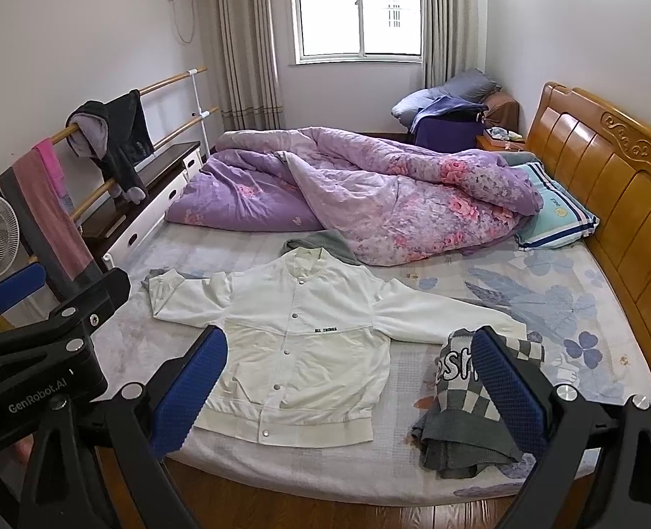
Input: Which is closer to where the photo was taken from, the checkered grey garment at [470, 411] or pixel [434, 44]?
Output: The checkered grey garment at [470, 411].
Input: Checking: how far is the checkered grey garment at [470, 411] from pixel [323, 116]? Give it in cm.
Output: 335 cm.
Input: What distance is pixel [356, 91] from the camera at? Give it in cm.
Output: 298 cm.
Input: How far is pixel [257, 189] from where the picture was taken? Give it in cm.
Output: 136 cm.
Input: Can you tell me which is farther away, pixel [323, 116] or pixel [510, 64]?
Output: Pixel [323, 116].
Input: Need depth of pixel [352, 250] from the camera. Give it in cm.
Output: 111 cm.
